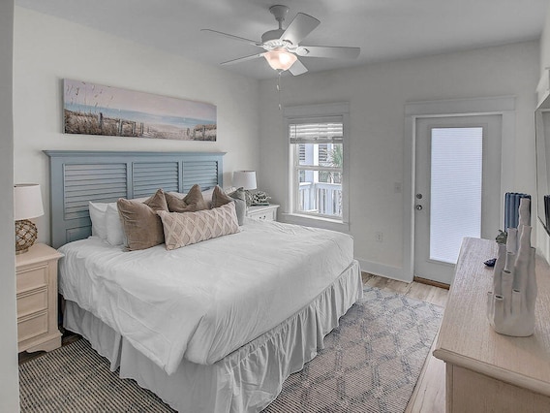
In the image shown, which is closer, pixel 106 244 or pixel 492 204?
pixel 106 244

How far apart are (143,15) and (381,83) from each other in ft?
8.45

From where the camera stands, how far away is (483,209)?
11.3 feet

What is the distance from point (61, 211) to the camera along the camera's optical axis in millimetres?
2976

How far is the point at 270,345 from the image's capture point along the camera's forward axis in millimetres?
2094

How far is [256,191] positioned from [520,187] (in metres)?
3.29

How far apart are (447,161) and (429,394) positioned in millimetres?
2447

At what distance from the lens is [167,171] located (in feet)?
12.4

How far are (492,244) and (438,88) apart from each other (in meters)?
1.91

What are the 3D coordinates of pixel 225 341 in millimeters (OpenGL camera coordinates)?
(-259, -705, -1783)

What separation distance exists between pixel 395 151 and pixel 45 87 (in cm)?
346

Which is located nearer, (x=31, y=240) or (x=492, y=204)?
(x=31, y=240)

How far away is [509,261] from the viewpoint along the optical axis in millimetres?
1167

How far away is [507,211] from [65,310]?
3471mm

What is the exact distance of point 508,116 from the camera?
10.4ft

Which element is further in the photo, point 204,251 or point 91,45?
point 91,45

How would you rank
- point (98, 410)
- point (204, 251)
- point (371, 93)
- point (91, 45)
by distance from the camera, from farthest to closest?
point (371, 93) > point (91, 45) > point (204, 251) > point (98, 410)

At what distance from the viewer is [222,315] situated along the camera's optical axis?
176cm

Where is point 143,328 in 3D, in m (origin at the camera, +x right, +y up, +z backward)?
(-0.75, -0.70, -1.98)

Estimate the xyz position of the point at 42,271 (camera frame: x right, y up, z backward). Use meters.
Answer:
(-1.69, -0.48, -2.53)

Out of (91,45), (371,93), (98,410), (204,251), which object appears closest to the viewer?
(98,410)

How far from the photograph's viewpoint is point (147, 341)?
1.95 metres

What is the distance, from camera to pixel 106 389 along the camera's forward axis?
2.19 metres
